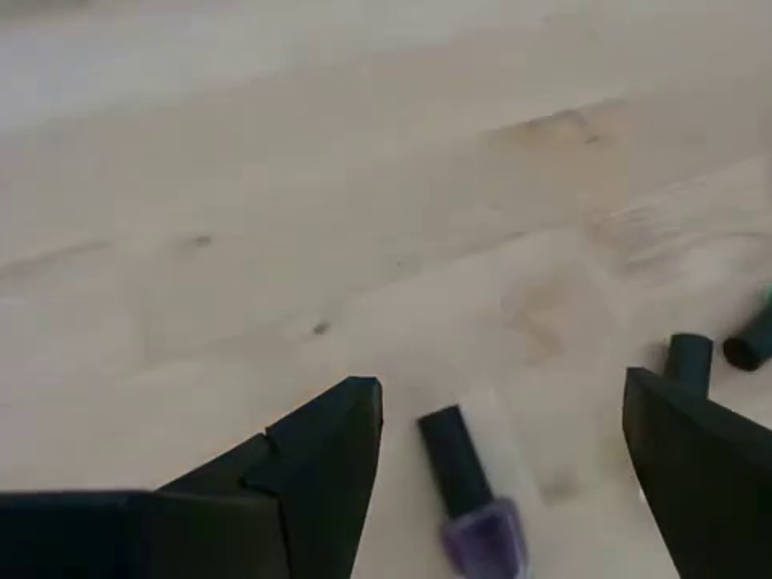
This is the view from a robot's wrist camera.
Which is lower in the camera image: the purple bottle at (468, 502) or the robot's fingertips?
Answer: the purple bottle at (468, 502)
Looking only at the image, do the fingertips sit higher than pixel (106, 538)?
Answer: yes
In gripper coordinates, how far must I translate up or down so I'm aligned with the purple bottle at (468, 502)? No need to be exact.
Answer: 60 mm down
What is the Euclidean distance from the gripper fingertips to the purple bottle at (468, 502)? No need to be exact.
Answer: 68 mm
